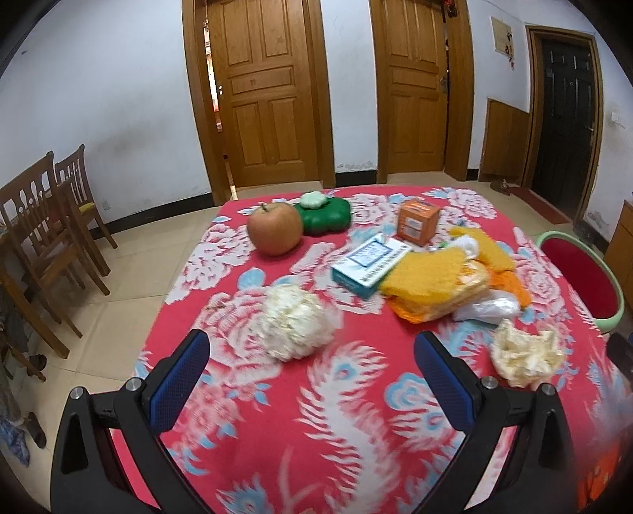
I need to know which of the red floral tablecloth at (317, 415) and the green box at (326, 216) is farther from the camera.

The green box is the more distant one.

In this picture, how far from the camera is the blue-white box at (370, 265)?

I'd say 0.251 m.

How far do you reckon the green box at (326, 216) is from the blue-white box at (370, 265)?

Best guess: 0.118 m.

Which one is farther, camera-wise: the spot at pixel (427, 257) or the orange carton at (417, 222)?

The orange carton at (417, 222) is further.

